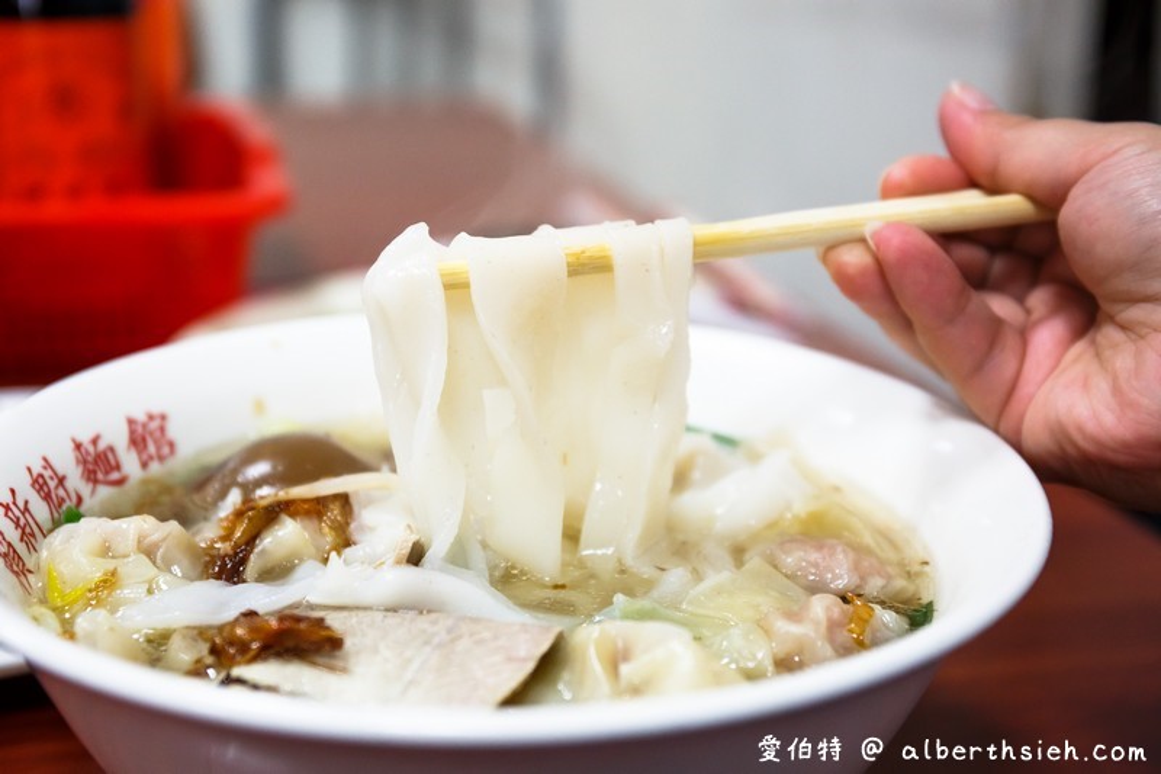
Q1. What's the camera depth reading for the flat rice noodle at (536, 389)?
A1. 37.7cm

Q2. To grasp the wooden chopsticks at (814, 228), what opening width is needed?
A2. 0.7cm

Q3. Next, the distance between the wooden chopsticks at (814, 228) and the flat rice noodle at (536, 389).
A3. 6.8cm

